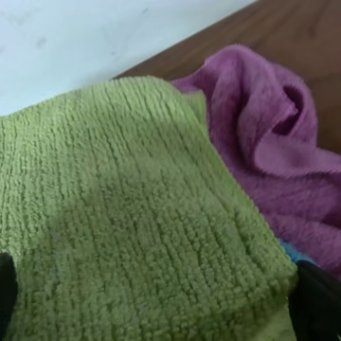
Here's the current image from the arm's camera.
Operator: If I want the fingers aimed exactly at the purple cloth seen at (294, 160), how do I shift them without going forward, in cm?
Robot: Go 8.0 centimetres right and 0.5 centimetres up.
Operator: Robot, how far forward along the gripper's axis is the purple cloth seen at (294, 160) from your fingertips, in cm?
Robot: Looks like 8.6 centimetres.
